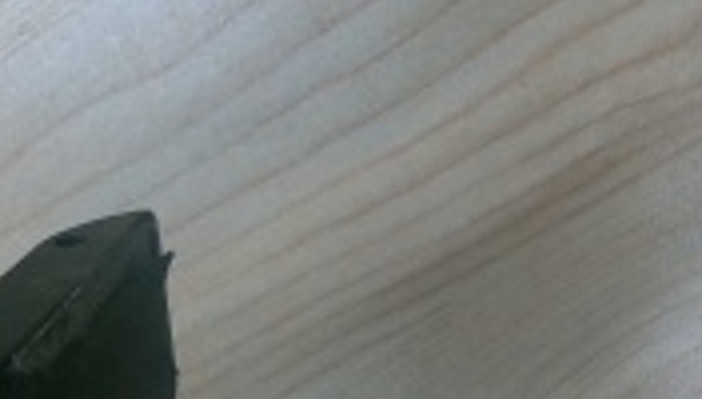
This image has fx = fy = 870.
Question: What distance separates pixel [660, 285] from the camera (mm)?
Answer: 155 mm

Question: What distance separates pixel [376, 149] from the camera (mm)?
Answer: 166 mm

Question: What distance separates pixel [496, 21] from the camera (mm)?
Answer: 161 mm

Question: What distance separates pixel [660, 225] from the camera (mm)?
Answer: 155 mm

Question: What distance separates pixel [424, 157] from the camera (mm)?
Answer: 164 mm

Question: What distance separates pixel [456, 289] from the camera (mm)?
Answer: 163 mm

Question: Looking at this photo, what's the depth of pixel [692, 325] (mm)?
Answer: 153 mm

